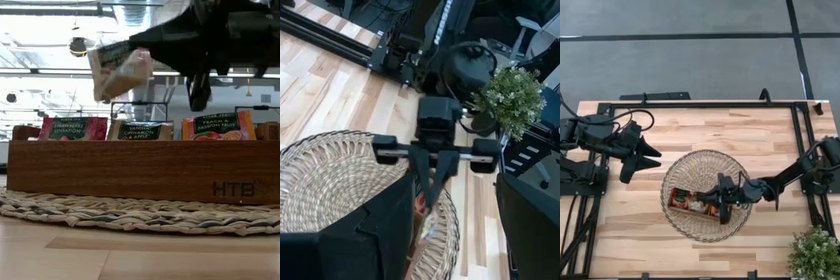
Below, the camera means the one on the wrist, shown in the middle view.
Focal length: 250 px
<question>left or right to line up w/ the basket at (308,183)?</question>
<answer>Left.</answer>
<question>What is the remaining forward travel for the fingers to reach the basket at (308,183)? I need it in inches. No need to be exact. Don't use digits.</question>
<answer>Eleven inches.</answer>
